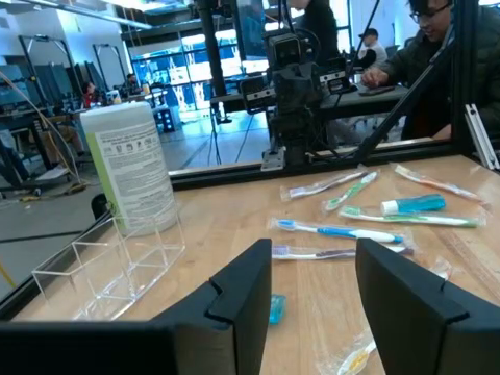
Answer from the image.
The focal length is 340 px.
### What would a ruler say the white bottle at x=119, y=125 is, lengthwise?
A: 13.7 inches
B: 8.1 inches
B: 8.1 inches

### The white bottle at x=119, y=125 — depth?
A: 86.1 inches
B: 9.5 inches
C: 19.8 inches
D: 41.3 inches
C: 19.8 inches

